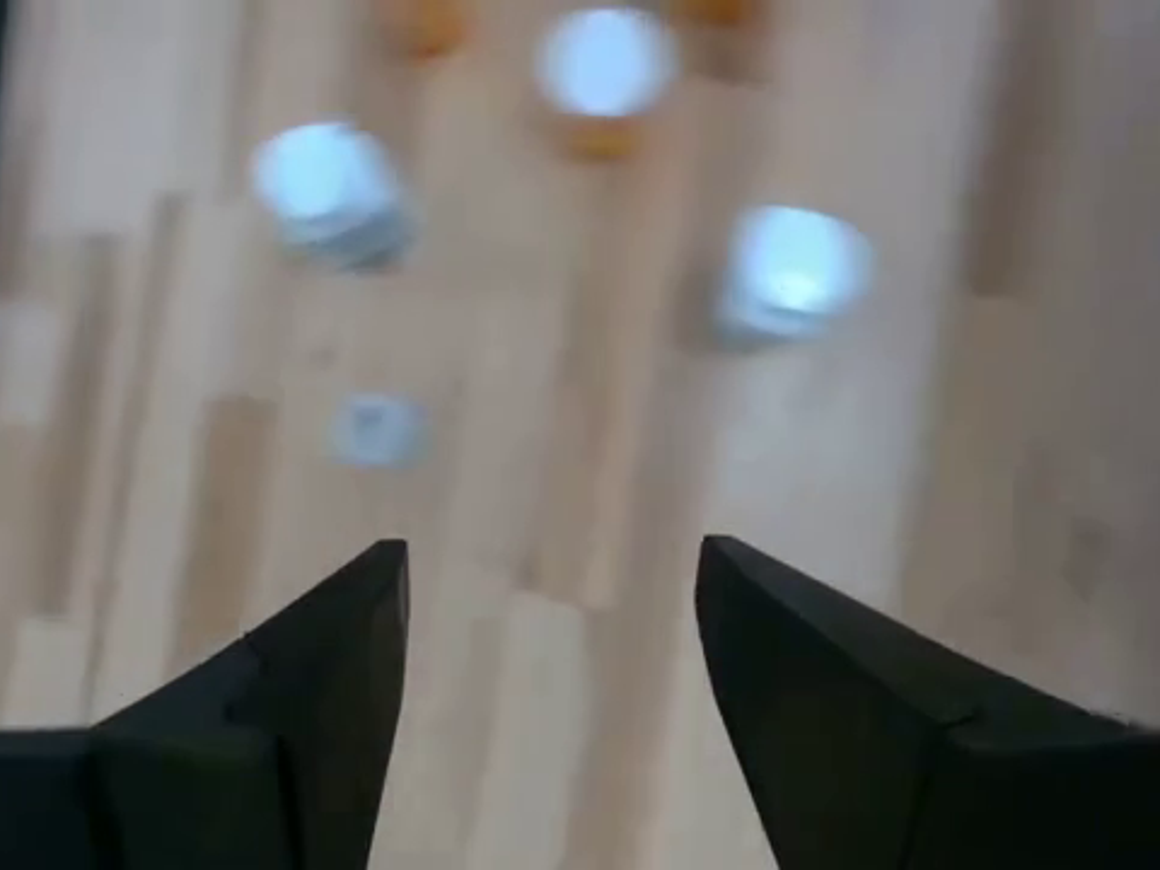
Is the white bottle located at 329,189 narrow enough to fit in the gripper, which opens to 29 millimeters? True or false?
false

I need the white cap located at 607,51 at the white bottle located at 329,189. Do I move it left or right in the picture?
left

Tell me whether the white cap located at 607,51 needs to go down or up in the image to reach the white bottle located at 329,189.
down

